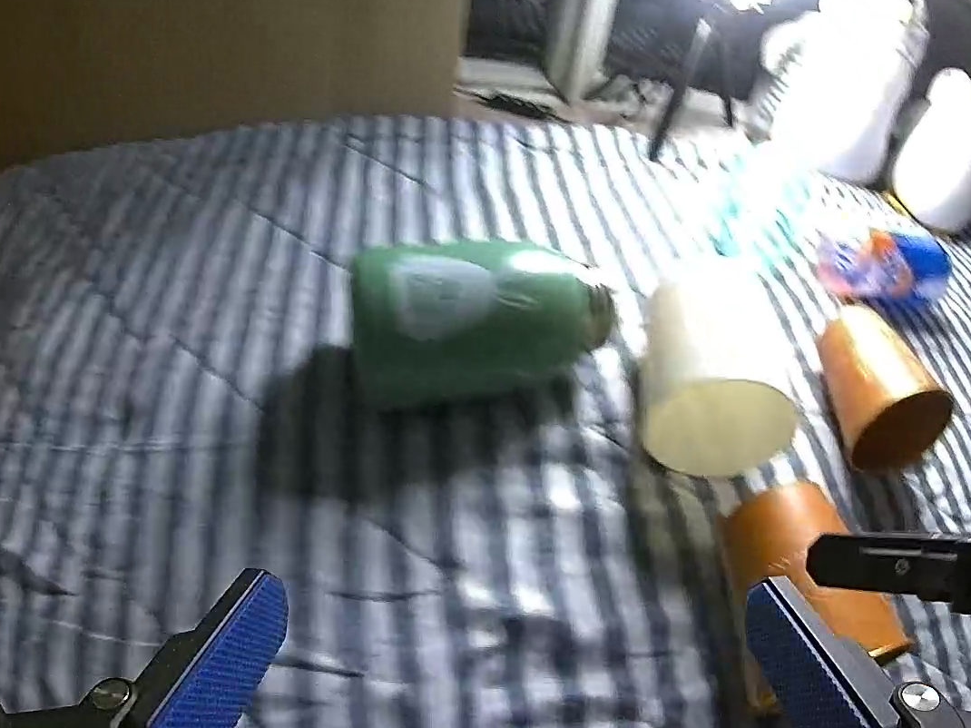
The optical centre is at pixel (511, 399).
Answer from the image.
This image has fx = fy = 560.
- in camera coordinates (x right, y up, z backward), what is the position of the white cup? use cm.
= (9.4, -0.1, -24.6)
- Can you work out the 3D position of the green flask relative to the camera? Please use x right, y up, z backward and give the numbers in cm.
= (-2.8, 3.8, -24.0)
